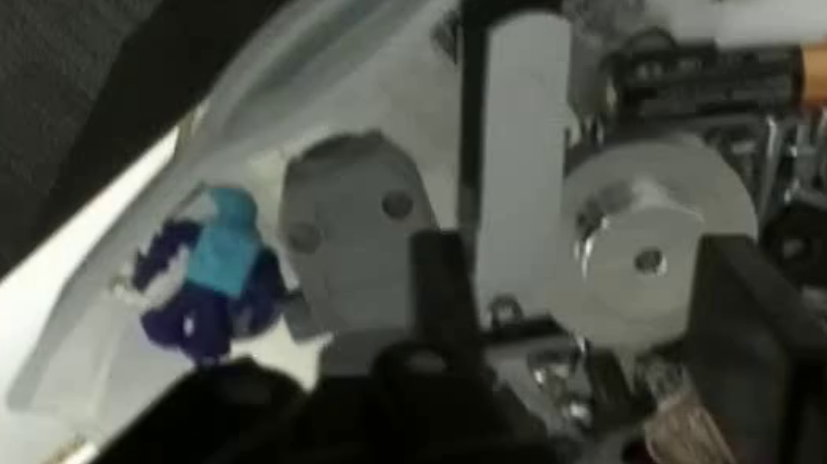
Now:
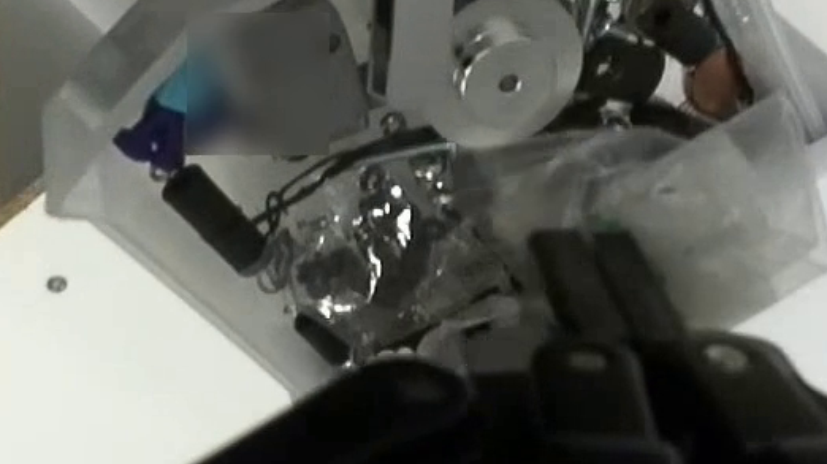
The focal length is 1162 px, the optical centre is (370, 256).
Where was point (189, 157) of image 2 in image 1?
[237, 344]
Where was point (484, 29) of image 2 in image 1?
[617, 190]
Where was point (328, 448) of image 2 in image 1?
on the gripper
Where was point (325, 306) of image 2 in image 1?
out of view
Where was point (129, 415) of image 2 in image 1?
out of view
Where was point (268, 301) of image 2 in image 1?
out of view
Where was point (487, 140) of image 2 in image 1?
[627, 336]
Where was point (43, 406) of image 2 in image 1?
out of view
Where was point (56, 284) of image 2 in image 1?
out of view
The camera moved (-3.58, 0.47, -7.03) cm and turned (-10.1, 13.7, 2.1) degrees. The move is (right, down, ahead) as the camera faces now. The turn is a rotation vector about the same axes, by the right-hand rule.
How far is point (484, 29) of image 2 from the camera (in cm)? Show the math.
Match in image 1: (617, 190)
Lens distortion: small
Corrected for the turn = (617, 190) rotated by (10.1, -13.7, -2.1) degrees = (331, -21)
Parallax in x = 331 - 484 = -153 px
Pixels from centre = 331 - 370 = -39 px
Depth = (focal length × move right - pixels from centre × move ahead) / parallax = (1162 × (-3.58) - (-39) × (-7.03)) / (-153) = (-4159.96 - 274.17) / (-153) = -4434.13 / (-153) = 29.0 cm
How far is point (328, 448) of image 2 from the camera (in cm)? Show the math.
Match in image 1: it moves with the camera, so can't triangulate
Depth by eye ≈ 10.8 cm
